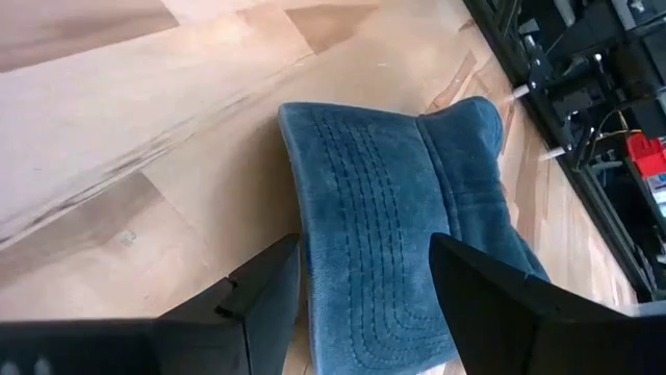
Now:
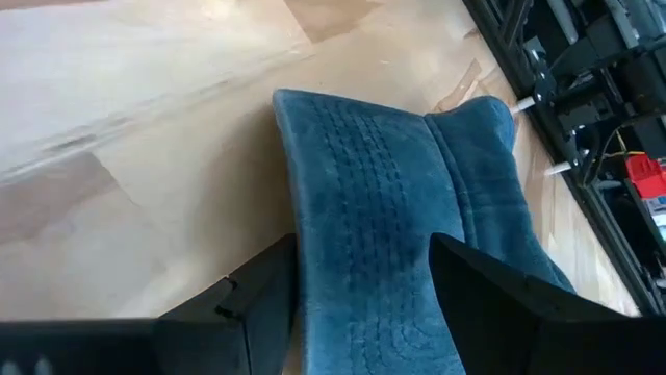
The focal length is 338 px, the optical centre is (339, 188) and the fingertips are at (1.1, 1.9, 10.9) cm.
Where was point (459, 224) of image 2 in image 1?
[445, 221]
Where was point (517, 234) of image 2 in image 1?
[496, 228]
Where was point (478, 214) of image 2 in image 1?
[461, 211]
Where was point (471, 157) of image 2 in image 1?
[457, 160]
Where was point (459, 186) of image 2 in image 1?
[445, 188]
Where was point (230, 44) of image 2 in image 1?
[244, 63]
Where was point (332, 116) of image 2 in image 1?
[330, 130]
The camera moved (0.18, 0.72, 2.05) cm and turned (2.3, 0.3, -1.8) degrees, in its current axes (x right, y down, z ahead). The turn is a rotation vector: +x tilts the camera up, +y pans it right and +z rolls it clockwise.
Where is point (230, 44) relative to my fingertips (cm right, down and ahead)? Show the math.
In image 1: (244, 63)
Lens distortion: small
Without the rotation = (244, 63) rotated by (-2.3, -0.3, 1.8) degrees = (247, 75)
Disparity in y = 75 − 44 = 31 px
Pixels from centre = 75 − 188 = -113 px
Depth = (focal length × move down − pixels from centre × move ahead) / disparity = (338 × 0.72 − (-113) × 2.05) / 31 = (243.36 − (-231.65)) / 31 = 475.01 / 31 = 15.3 cm
Right of the camera = (x − centre x) × depth / focal length = (230 − 339) × 15.3 / 338 = -4.9 cm
Down from the camera = (y − centre y) × depth / focal length = (44 − 188) × 15.3 / 338 = -6.5 cm
From the fingertips = (right, down, depth) − fingertips = (-4.9, -6.5, 15.3) − (1.1, 1.9, 10.9) = (-6.0, -8.4, 4.4) cm
Is that point where the fingertips would close? no
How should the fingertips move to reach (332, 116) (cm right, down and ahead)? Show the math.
In image 1: (330, 130)
Lens distortion: small
Without the rotation = (330, 130) rotated by (-2.3, -0.3, 1.8) degrees = (330, 144)
Disparity in y = 144 − 116 = 28 px
Pixels from centre = 144 − 188 = -44 px
Depth = (focal length × move down − pixels from centre × move ahead) / disparity = (338 × 0.72 − (-44) × 2.05) / 28 = (243.36 − (-90.2)) / 28 = 333.56 / 28 = 11.9 cm
Right of the camera = (x − centre x) × depth / focal length = (332 − 339) × 11.9 / 338 = -0.2 cm
Down from the camera = (y − centre y) × depth / focal length = (116 − 188) × 11.9 / 338 = -2.5 cm
From the fingertips = (right, down, depth) − fingertips = (-0.2, -2.5, 11.9) − (1.1, 1.9, 10.9) = (-1.3, -4.4, 1.0) cm
Is that point where the fingertips would close? no
